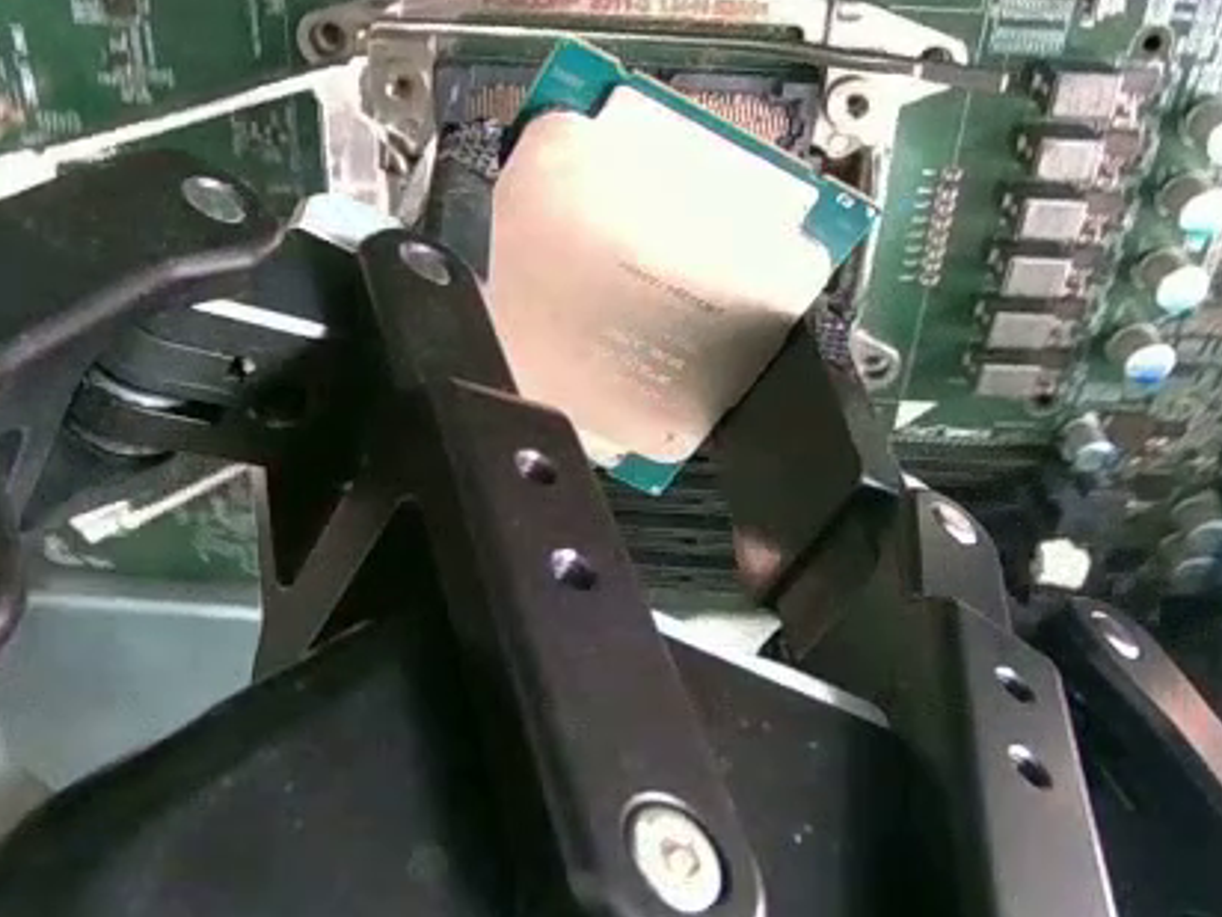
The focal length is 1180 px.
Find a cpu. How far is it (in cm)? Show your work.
Position in the image: (662, 283)
Opposite edges: (494, 193), (772, 358)
Size in pixels = sqrt((772 - 494)^2 + (358 - 193)^2) = 323 px
Physical size ≈ 4.1 cm
Depth = focal length * physical size / size in pixels = 1180 * 4.1 / 323 = 15.0 cm
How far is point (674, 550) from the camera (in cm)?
23.3
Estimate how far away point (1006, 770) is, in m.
0.082
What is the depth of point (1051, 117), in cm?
18.1
